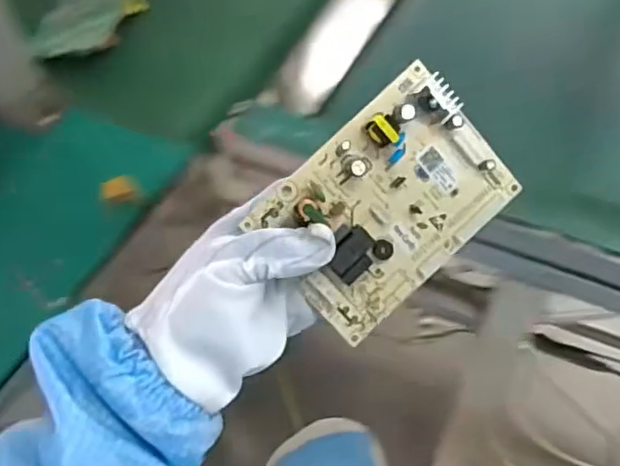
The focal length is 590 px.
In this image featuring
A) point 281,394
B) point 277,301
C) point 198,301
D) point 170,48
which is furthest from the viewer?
point 281,394

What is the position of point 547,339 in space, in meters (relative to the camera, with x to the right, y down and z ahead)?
(0.266, 0.119, 0.648)

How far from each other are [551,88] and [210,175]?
385 mm

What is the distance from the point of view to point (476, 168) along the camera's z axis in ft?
1.127

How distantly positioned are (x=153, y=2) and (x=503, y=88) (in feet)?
1.299

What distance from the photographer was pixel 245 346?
1.022 feet

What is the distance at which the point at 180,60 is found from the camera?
0.592 metres

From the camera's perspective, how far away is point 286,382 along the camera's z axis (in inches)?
44.05

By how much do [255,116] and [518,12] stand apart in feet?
1.037

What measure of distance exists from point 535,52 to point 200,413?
51.4 centimetres

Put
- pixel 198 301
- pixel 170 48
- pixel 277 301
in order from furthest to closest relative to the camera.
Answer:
pixel 170 48, pixel 277 301, pixel 198 301

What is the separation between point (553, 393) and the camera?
107.7 cm

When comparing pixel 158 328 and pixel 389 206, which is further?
pixel 389 206

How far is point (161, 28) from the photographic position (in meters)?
0.618

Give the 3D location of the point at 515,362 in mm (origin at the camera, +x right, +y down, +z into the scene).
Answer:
(391, 245, 1100)

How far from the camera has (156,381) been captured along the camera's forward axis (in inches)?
11.57

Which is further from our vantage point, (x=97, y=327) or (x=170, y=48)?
(x=170, y=48)

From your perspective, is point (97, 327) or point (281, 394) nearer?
point (97, 327)

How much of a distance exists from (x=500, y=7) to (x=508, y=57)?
0.053 m

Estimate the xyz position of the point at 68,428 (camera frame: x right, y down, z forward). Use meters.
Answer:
(-0.109, 0.088, 0.266)

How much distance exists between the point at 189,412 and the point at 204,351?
33mm

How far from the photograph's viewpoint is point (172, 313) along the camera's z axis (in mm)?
296

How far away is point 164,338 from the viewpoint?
0.971 ft
